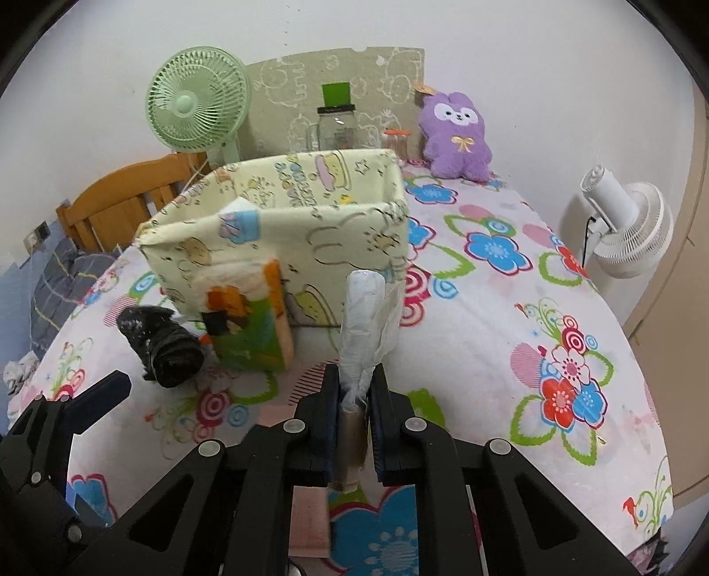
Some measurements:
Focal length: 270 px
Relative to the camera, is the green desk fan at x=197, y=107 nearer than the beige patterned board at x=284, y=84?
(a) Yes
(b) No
(a)
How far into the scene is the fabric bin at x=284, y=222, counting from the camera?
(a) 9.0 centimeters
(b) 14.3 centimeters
(b)
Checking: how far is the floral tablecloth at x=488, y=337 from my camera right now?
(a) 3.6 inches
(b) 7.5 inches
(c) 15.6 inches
(b)
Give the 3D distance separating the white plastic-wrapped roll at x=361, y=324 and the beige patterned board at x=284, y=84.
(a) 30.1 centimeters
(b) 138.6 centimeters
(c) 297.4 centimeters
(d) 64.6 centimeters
(d)
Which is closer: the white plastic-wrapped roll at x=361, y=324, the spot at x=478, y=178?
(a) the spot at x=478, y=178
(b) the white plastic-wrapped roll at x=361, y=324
(b)
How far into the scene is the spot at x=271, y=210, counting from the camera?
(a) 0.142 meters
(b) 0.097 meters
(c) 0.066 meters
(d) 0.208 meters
(a)
